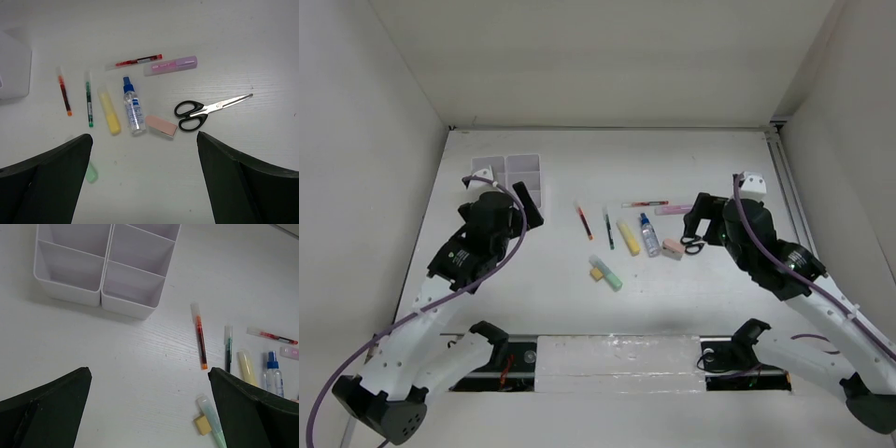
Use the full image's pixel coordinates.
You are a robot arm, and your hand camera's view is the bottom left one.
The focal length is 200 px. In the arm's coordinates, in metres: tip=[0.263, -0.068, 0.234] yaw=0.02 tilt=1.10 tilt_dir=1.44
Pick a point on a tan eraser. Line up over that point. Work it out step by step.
Tan eraser: at (201, 423)
Going straight down, the gripper lands at: (120, 381)
Error right in the image ~ 0.155 m
Error up in the image ~ -0.081 m
Image right, in the arm's axes = (cos(yaw), sin(yaw)) = (cos(0.02), sin(0.02)) = (1.000, 0.020)
Image up, in the arm's axes = (-sin(yaw), cos(yaw)) = (-0.020, 1.000)
Move = error right * image right + error up * image up = 0.155 * (1.000, 0.020) + (-0.081) * (-0.020, 1.000) = (0.157, -0.078) m
New position = tip + move = (0.263, -0.068) + (0.157, -0.078) = (0.420, -0.146) m
Distance to move = sqrt(0.157**2 + (-0.078)**2) = 0.175 m
Lined up before moving (within 0.02 m)? 0.175 >= 0.02, so no
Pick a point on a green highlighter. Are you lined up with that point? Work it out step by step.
Green highlighter: at (213, 423)
Going straight down, the gripper lands at: (120, 381)
Error right in the image ~ 0.180 m
Error up in the image ~ -0.082 m
Image right, in the arm's axes = (cos(yaw), sin(yaw)) = (cos(0.02), sin(0.02)) = (1.000, 0.020)
Image up, in the arm's axes = (-sin(yaw), cos(yaw)) = (-0.020, 1.000)
Move = error right * image right + error up * image up = 0.180 * (1.000, 0.020) + (-0.082) * (-0.020, 1.000) = (0.182, -0.078) m
New position = tip + move = (0.263, -0.068) + (0.182, -0.078) = (0.445, -0.146) m
Distance to move = sqrt(0.182**2 + (-0.078)**2) = 0.198 m
Lined up (within 0.02 m)? 0.198 >= 0.02, so no
